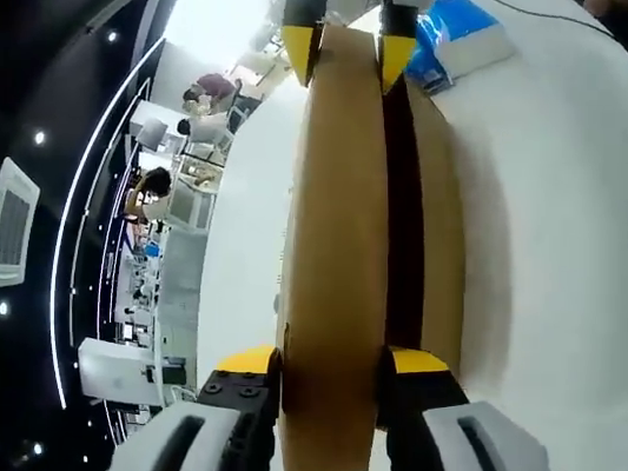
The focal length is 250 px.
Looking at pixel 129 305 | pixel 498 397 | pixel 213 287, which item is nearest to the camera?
pixel 498 397

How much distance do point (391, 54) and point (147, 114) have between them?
5.98 meters

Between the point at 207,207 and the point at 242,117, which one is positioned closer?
the point at 207,207

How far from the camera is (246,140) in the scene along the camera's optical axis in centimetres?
84.0

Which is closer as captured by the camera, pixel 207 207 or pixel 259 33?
pixel 207 207

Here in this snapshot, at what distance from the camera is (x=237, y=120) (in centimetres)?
279.2

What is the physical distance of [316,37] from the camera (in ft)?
0.39

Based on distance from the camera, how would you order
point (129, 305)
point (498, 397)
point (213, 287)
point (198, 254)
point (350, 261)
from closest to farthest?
point (350, 261)
point (498, 397)
point (213, 287)
point (198, 254)
point (129, 305)

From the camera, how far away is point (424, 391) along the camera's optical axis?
65mm

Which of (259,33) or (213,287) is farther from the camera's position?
(259,33)

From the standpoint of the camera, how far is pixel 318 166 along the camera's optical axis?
10.9 centimetres

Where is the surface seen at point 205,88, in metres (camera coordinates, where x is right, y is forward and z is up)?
(-1.504, 2.736, 2.002)

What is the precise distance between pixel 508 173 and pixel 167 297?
4.096 feet

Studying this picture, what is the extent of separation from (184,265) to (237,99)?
2629 mm

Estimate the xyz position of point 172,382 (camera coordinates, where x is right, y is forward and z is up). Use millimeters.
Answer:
(-2257, 2928, -2263)

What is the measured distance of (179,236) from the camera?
106.9 centimetres

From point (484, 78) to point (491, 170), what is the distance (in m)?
0.13

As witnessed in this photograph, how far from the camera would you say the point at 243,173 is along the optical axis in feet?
2.48

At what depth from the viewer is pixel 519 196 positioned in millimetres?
163

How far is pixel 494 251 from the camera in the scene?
6.91 inches

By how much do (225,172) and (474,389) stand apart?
40.66 inches

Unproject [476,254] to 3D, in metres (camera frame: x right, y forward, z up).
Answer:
(0.145, 0.188, -0.017)

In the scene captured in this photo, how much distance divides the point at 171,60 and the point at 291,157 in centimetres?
512.2
